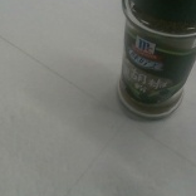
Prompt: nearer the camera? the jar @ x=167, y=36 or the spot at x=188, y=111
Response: The jar @ x=167, y=36.

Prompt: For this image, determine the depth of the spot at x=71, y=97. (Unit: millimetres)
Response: Roughly 186 mm.

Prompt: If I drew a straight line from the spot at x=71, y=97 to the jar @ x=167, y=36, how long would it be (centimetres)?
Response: Roughly 9.0 cm.

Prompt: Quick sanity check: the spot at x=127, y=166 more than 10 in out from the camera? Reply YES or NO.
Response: NO.

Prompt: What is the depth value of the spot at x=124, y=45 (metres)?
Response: Roughly 0.138 m.

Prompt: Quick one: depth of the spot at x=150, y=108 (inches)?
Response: Roughly 6.5 in.

